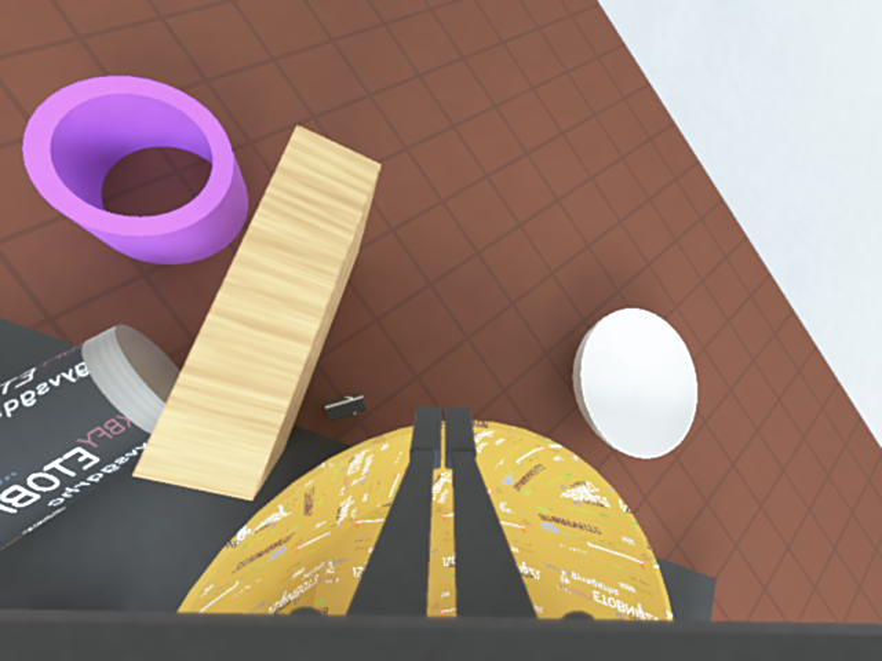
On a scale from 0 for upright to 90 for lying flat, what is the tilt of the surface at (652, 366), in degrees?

45°

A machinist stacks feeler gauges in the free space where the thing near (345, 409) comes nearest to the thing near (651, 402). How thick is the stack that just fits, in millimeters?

164 mm

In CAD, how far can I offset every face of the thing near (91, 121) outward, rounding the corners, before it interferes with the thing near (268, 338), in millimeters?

42 mm

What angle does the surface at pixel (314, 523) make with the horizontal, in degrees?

56°

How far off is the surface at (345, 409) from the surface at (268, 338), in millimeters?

82 mm

